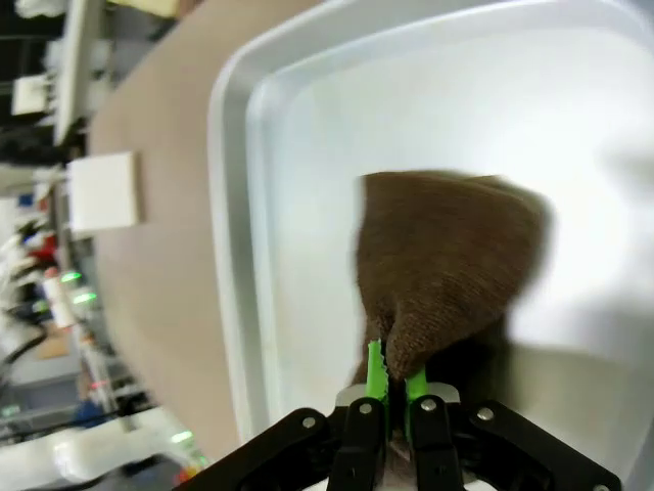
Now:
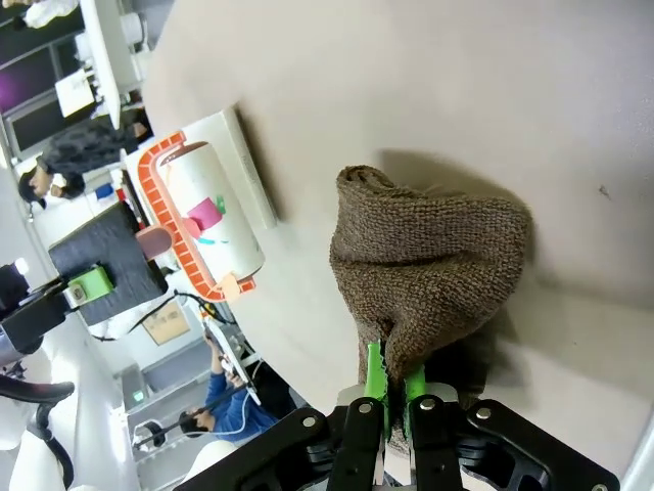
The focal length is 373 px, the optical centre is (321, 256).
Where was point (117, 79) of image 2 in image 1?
[75, 100]
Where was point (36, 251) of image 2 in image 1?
out of view
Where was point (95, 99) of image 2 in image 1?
[44, 109]
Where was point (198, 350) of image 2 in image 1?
[74, 382]
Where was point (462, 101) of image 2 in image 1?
[198, 159]
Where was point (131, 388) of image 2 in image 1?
[4, 400]
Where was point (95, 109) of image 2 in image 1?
[42, 118]
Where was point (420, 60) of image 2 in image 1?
[192, 142]
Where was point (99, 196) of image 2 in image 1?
[20, 203]
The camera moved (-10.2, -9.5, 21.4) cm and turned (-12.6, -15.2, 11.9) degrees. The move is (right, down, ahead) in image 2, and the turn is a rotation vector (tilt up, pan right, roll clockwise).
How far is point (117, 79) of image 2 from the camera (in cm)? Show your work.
In image 1: (75, 100)
Lens distortion: too large to triangulate
Depth by eye ≈ 111.5 cm
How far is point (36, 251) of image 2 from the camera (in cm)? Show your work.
In image 1: out of view, so can't triangulate
Depth by eye ≈ 400.9 cm
